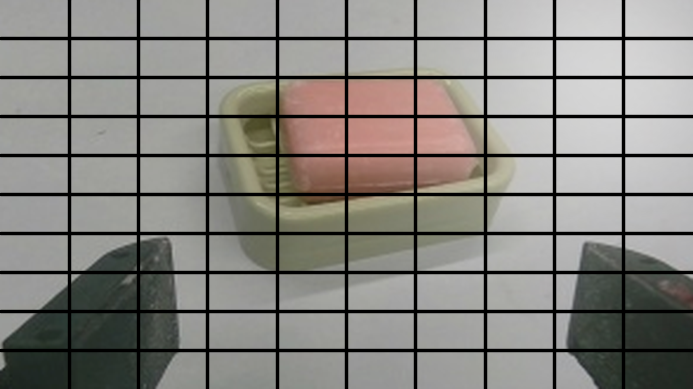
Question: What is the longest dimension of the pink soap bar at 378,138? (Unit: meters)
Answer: 0.075 m

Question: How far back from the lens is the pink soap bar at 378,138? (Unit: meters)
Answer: 0.205 m

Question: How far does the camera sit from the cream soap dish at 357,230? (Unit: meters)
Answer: 0.208 m

